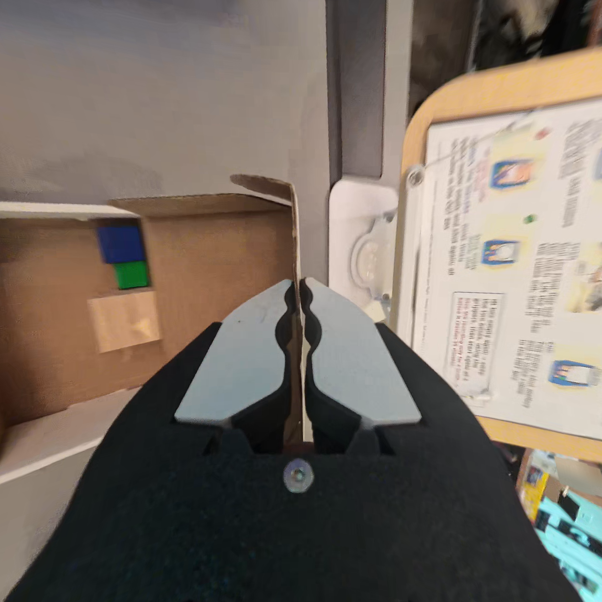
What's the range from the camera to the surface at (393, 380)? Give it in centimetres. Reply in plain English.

The surface at (393, 380) lies at roughly 7 cm from the camera.

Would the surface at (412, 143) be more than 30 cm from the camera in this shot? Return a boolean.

False

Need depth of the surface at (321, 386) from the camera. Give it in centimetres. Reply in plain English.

The camera sees the surface at (321, 386) at a depth of 7 cm.

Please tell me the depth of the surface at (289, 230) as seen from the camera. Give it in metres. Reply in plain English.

The depth of the surface at (289, 230) is 0.17 m.

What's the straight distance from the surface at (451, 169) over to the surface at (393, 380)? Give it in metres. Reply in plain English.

Measured point to point, the surface at (451, 169) and the surface at (393, 380) are 0.23 m apart.

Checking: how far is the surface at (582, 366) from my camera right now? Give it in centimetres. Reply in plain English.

The estimated depth of the surface at (582, 366) from the camera is 23 cm.

